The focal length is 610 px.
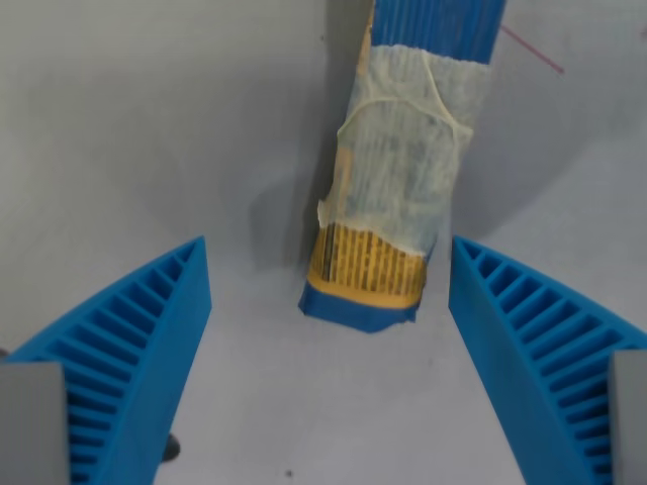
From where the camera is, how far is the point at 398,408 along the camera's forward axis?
0.789ft

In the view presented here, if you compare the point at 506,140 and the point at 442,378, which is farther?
the point at 442,378

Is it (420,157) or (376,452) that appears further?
(376,452)

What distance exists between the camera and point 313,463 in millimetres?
254

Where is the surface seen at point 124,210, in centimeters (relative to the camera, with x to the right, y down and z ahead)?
(-6.9, -1.3, 20.7)

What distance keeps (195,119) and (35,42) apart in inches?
2.02

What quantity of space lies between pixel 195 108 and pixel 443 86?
79 millimetres

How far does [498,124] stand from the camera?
0.192 m

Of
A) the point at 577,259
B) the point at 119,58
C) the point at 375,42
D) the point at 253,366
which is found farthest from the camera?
the point at 253,366

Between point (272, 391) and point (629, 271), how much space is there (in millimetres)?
137

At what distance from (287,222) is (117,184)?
0.188ft

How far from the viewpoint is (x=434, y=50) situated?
155mm

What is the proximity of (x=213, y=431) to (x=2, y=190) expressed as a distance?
0.120 meters

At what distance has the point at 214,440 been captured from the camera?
0.819 feet

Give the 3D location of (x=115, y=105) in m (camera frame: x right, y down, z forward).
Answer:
(-0.066, -0.045, 0.192)

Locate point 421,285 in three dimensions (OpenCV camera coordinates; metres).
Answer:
(0.030, 0.012, 0.194)

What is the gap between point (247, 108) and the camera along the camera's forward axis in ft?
0.628

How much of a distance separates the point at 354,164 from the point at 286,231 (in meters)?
0.044

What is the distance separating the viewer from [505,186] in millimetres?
201

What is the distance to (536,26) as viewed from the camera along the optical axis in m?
0.180

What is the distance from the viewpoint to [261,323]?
225mm

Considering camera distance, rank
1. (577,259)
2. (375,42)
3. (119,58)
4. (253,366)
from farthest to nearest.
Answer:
1. (253,366)
2. (577,259)
3. (119,58)
4. (375,42)

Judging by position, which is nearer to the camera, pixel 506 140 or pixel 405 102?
pixel 405 102
